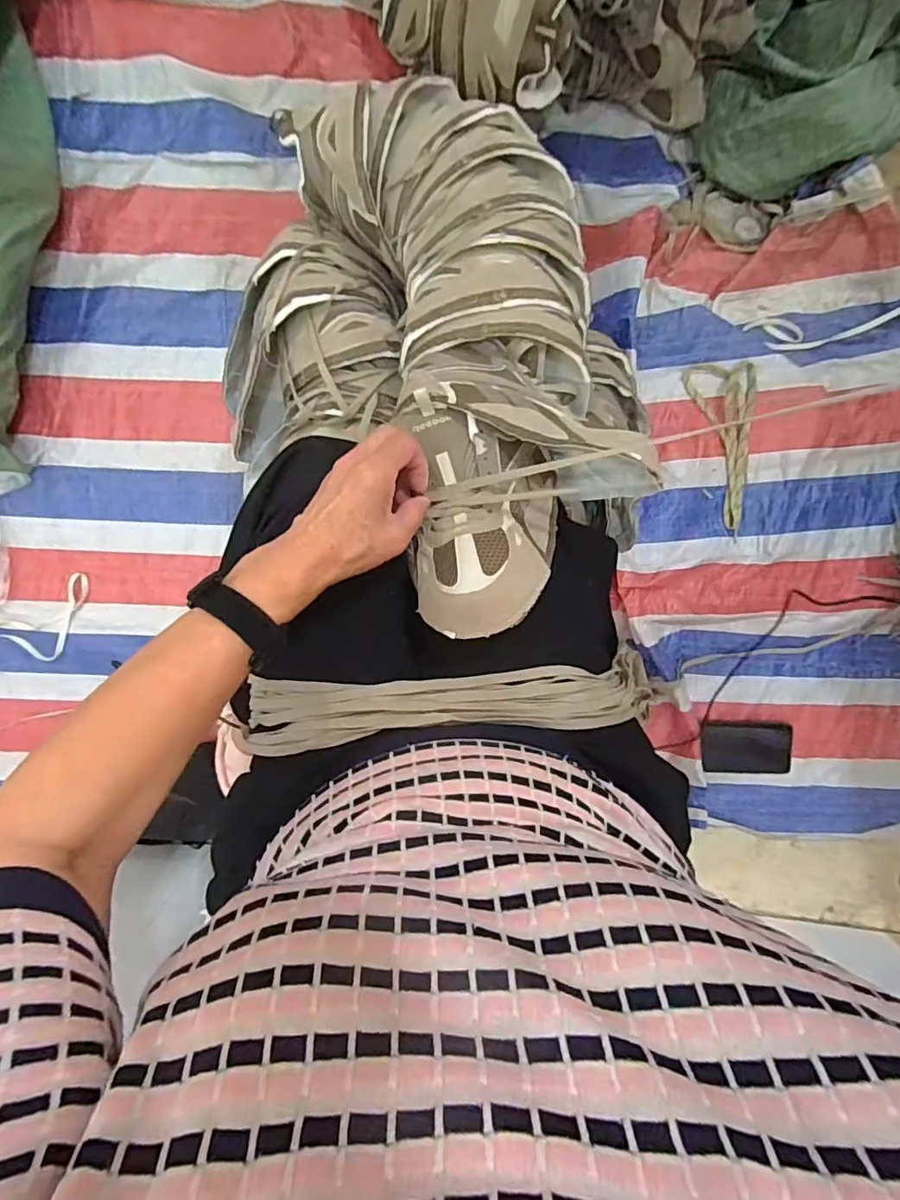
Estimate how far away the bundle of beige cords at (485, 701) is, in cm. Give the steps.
Edge pixels: (246, 728), (673, 688)
True span across the view ≈ 35.3 cm
Span in the image = √((673 − 246)² + (728 − 688)²) = 429 px
Focal length ≈ 550 px
Depth = focal length × true span ÷ span in the image = 550 × 35.3 ÷ 429 = 45.3 cm
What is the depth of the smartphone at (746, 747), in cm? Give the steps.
Edge pixels: (700, 747), (792, 749)
True span across the view ≈ 13.3 cm
Span in the image = √((792 − 700)² + (749 − 747)²) = 92 px
Depth = focal length × true span ÷ span in the image = 550 × 13.3 ÷ 92 = 79.5 cm
